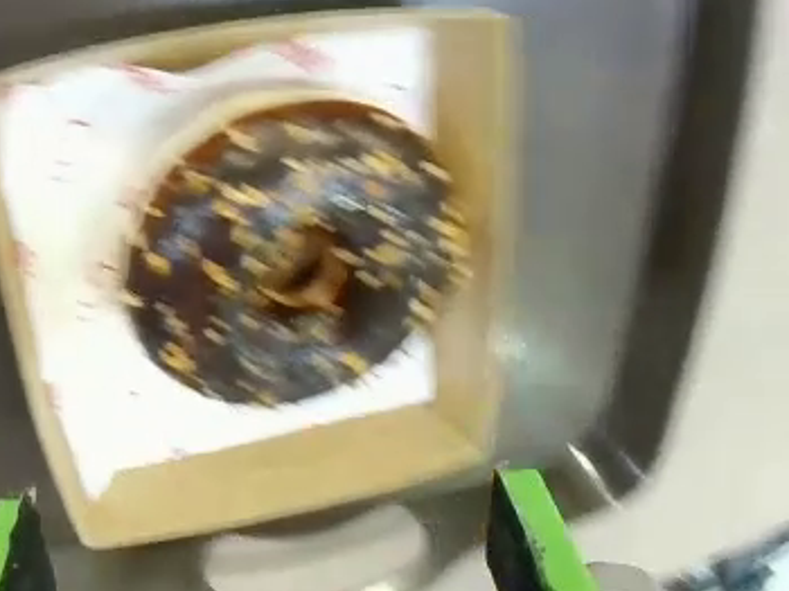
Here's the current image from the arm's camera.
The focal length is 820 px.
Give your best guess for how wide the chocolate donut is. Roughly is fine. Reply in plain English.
The chocolate donut: about 9 centimeters.

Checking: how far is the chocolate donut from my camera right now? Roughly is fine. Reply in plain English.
Roughly 20 centimeters from the viewpoint.

